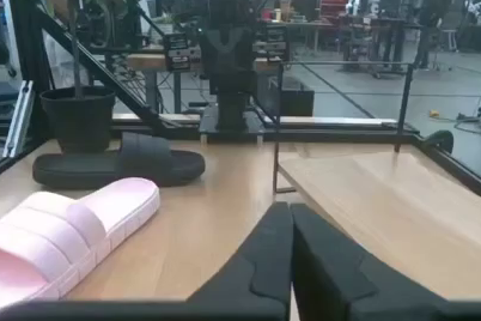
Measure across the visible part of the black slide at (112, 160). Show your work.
Real span ≈ 23.4 cm
Endpoints: (33, 163), (202, 158)
Span in the image = √((202 - 33)² + (163 - 158)²) = 169 px
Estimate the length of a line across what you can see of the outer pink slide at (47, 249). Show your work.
Real span ≈ 9.4 cm
Endpoints: (15, 207), (74, 285)
Span in the image = √((74 - 15)² + (285 - 207)²) = 98 px
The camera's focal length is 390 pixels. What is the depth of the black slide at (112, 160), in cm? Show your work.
Depth = focal length × real span / span in the image = 390 × 23.4 / 169 = 54.0 cm
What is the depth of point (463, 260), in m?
0.343
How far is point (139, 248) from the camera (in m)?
0.416
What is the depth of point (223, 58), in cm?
56.5
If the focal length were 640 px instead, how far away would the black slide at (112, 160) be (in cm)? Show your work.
Depth = focal length × real span / span in the image = 640 × 23.4 / 169 = 88.6 cm
